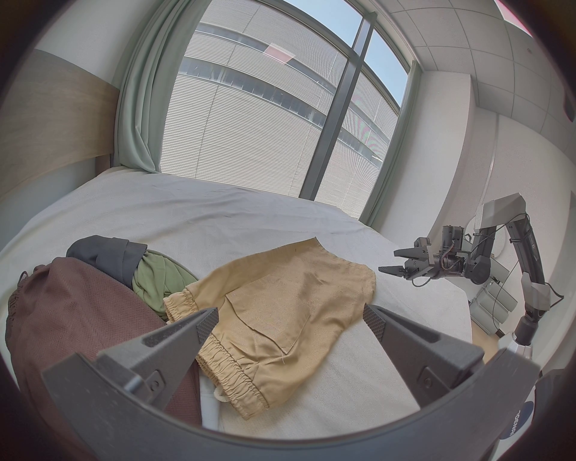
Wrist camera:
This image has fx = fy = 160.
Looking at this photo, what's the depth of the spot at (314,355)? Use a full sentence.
Along the camera's viewing axis, the spot at (314,355) is 0.184 metres out.
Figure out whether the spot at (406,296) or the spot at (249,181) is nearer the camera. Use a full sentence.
Depth-wise, of the spot at (249,181) and the spot at (406,296), the nearer is the spot at (406,296).
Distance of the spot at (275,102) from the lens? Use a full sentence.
The estimated depth of the spot at (275,102) from the camera is 1.007 metres.
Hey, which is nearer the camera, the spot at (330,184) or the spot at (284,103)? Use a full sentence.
Between the spot at (330,184) and the spot at (284,103), the lens is nearest to the spot at (284,103).
